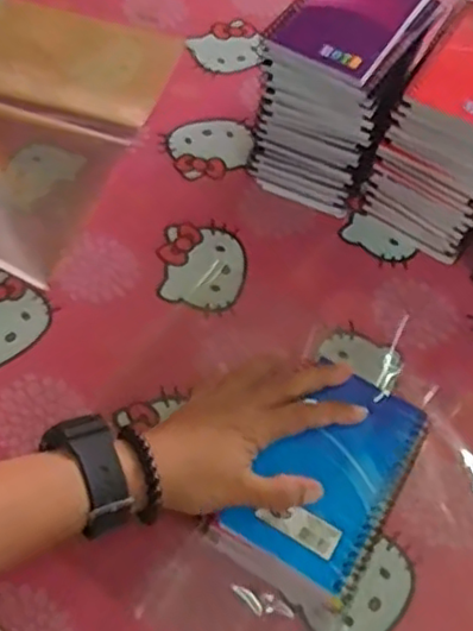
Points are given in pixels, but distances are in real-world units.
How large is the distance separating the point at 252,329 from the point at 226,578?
184mm

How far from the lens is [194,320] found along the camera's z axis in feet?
1.892

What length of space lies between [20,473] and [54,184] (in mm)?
312

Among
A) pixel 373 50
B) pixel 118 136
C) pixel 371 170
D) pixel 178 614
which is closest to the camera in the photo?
pixel 178 614

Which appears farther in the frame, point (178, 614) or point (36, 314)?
point (36, 314)

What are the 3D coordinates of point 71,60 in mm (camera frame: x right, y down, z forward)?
(-167, -259, 742)

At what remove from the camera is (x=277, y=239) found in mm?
623

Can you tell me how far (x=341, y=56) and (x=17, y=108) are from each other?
311mm

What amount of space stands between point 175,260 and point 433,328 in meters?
0.214

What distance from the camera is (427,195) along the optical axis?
576 millimetres

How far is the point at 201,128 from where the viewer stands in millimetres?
683

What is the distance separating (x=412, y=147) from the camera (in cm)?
54.9

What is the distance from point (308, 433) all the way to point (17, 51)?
0.506 meters

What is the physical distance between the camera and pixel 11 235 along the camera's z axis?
0.601 metres

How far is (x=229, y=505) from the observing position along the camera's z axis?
0.439m

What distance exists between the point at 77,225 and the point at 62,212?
0.74 inches

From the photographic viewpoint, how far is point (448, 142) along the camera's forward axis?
0.521 meters

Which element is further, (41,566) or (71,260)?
(71,260)

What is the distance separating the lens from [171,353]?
0.558 m

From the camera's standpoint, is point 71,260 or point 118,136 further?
point 118,136

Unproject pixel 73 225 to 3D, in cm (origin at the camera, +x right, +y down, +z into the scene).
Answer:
(-13.6, -7.5, 61.5)

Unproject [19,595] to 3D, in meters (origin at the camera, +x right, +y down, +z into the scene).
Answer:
(-0.133, 0.172, 0.466)

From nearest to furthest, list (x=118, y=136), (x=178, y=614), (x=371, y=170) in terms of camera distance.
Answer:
(x=178, y=614), (x=371, y=170), (x=118, y=136)
